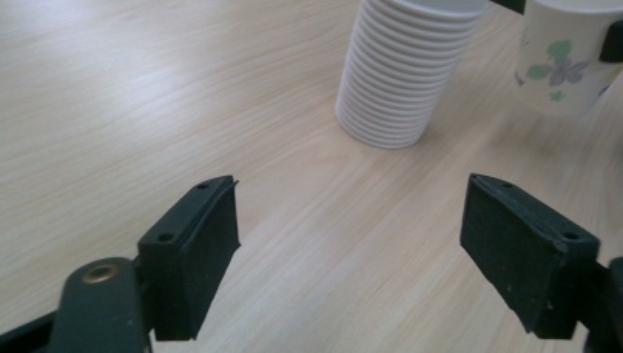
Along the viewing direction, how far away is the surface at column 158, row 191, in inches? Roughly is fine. About 8 inches
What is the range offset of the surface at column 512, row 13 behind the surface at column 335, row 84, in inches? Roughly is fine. About 7 inches
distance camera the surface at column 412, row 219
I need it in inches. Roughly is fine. About 8 inches
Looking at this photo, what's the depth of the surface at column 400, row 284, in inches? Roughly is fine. About 7 inches
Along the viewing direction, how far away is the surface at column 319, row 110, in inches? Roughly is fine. About 10 inches
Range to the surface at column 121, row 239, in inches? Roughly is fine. About 7 inches
